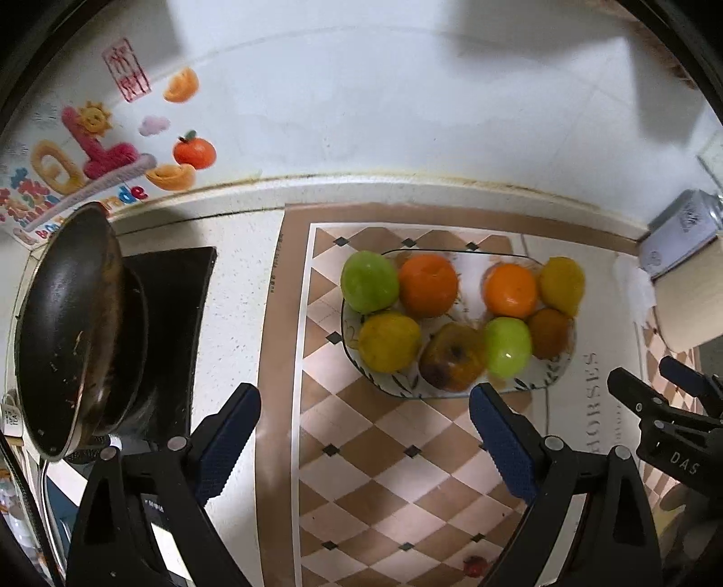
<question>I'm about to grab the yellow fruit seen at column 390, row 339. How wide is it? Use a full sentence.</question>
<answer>The true width of the yellow fruit seen at column 390, row 339 is 5.5 cm.</answer>
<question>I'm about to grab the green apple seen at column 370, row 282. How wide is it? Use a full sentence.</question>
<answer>The true width of the green apple seen at column 370, row 282 is 5.3 cm.</answer>
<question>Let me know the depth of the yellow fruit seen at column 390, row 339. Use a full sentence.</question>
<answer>The yellow fruit seen at column 390, row 339 lies at roughly 23.2 cm from the camera.</answer>
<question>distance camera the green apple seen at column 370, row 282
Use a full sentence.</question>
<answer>The green apple seen at column 370, row 282 has a depth from the camera of 24.0 cm.</answer>
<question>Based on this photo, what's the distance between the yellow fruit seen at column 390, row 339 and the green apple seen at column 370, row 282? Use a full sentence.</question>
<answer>The green apple seen at column 370, row 282 lies at a distance from the yellow fruit seen at column 390, row 339 of about 5.2 cm.</answer>
